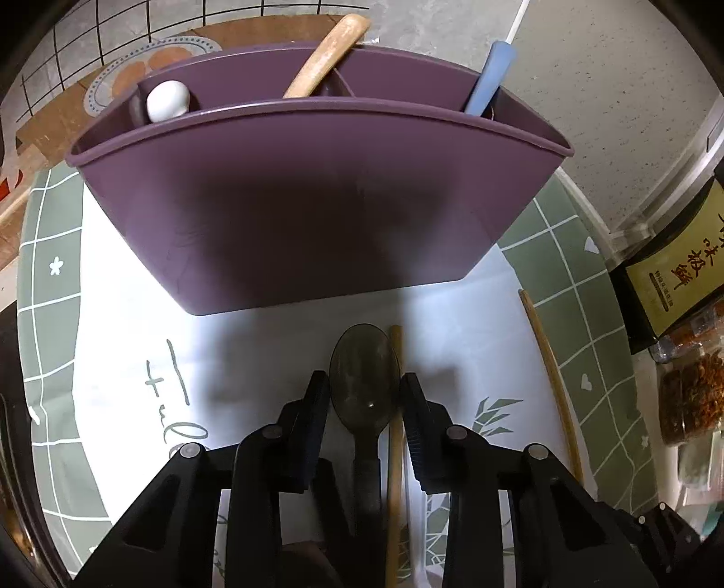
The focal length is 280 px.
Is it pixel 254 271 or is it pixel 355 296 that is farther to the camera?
pixel 355 296

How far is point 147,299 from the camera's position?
12.3 centimetres

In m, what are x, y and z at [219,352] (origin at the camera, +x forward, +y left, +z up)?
(0.123, 0.071, -0.023)

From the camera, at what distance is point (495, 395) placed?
139mm

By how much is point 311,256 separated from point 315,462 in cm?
7.7

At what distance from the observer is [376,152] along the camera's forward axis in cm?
6.9

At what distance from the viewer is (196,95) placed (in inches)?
3.29

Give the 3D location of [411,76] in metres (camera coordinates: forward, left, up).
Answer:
(0.104, -0.024, 0.116)

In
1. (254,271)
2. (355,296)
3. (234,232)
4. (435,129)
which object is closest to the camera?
(435,129)

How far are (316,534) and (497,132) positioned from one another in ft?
0.570

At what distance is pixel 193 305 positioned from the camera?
120 millimetres

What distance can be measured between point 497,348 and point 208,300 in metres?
0.160

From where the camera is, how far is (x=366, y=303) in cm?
14.9

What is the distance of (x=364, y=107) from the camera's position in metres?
0.055

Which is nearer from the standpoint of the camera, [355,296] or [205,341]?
[205,341]

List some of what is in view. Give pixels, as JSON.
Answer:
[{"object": "wooden spatula", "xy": [328, 57]}]

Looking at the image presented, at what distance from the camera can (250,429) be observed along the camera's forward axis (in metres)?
0.112

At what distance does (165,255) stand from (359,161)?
0.077m
